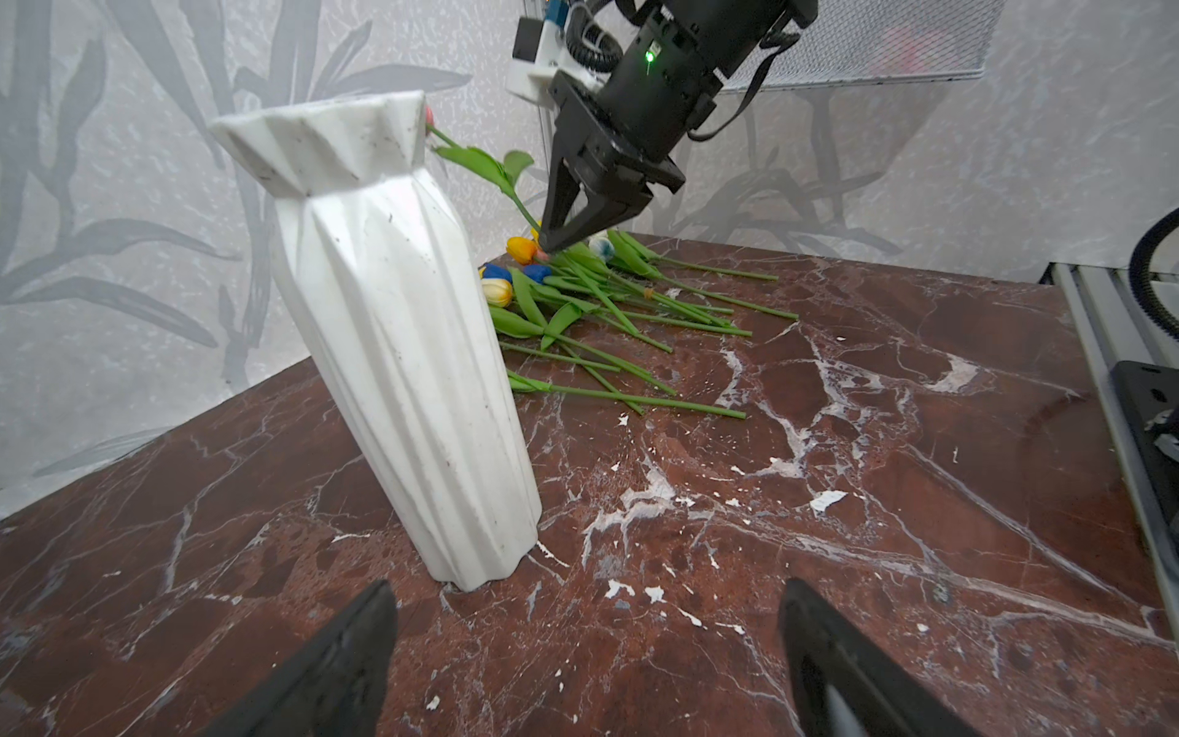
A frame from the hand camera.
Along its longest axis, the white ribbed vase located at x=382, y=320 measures 0.236 m.
